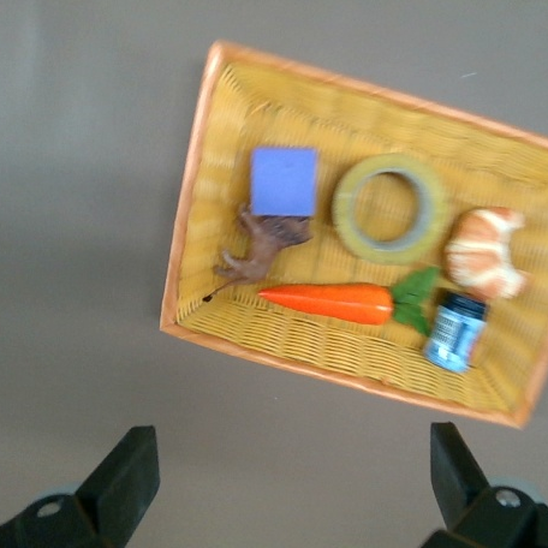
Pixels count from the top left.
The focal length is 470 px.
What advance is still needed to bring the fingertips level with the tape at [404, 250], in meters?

About 0.337 m.

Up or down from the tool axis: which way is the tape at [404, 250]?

Move the gripper up.

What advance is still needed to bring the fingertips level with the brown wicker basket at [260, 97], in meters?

About 0.332 m.

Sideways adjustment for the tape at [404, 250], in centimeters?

It comes to 9.7 cm to the right.

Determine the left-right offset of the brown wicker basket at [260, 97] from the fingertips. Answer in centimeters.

Should be 5.3 cm to the left.

